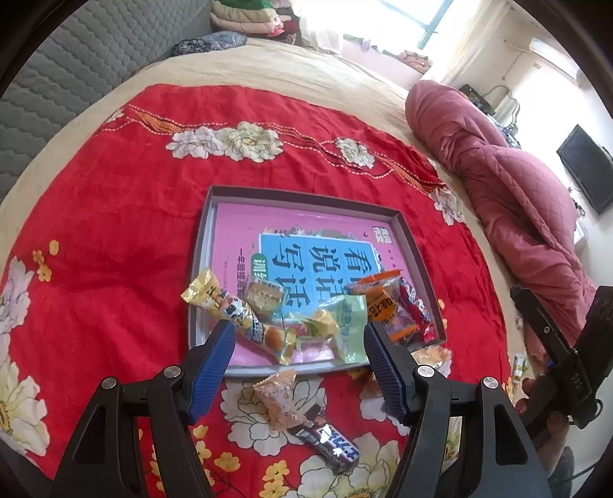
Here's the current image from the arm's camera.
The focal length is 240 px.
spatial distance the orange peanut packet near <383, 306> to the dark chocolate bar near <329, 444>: 6.5 inches
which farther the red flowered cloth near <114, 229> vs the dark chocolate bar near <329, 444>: the red flowered cloth
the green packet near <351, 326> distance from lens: 10.0 inches
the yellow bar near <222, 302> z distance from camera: 8.0 inches
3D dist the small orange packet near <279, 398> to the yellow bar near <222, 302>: 3.9 inches
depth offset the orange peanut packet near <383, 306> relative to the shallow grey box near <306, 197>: -2.6 inches
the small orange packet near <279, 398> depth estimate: 6.8 inches
